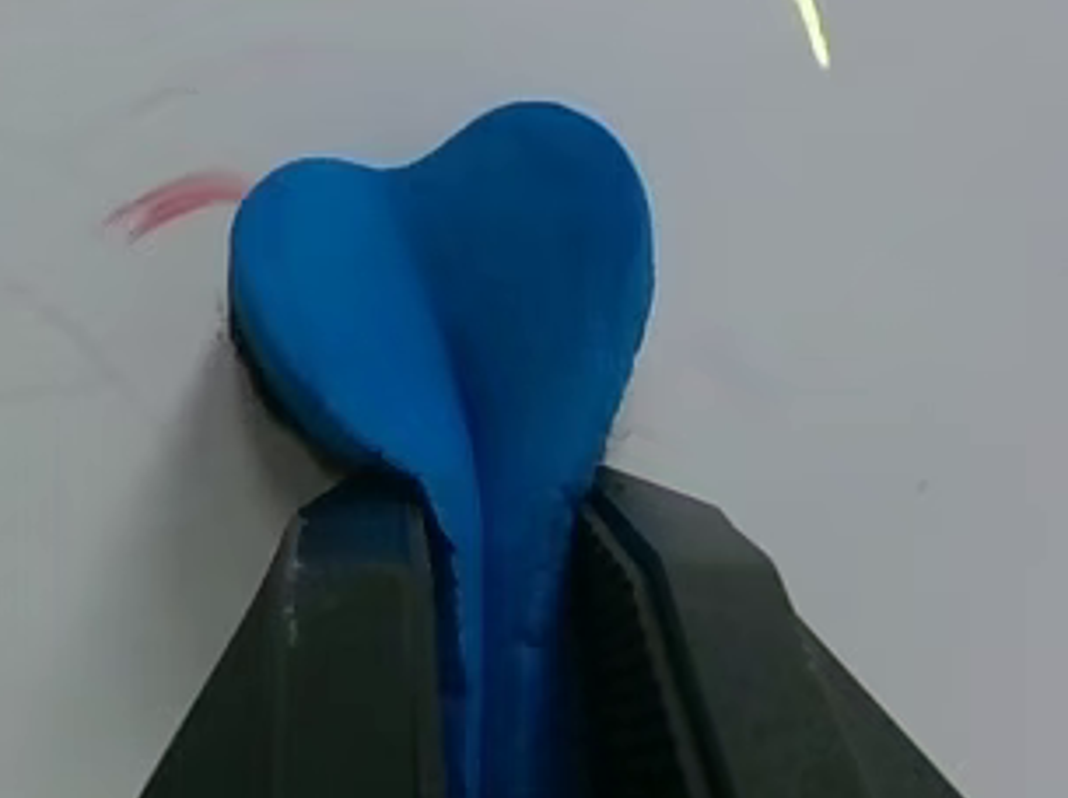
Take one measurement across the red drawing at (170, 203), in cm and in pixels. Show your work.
Real size ≈ 1.3 cm
Edge pixels: (110, 226), (251, 174)
Apparent size = √((251 − 110)² + (226 − 174)²) = 150 px
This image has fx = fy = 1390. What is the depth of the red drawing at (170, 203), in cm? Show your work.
Distance from the camera = focal length × real size / apparent size = 1390 × 1.3 / 150 = 12.0 cm
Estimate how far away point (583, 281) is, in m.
0.099
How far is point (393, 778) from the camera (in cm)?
6.4
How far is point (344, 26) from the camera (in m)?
0.123
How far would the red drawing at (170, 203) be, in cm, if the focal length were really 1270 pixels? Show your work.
Distance from the camera = focal length × real size / apparent size = 1270 × 1.3 / 150 = 11.0 cm
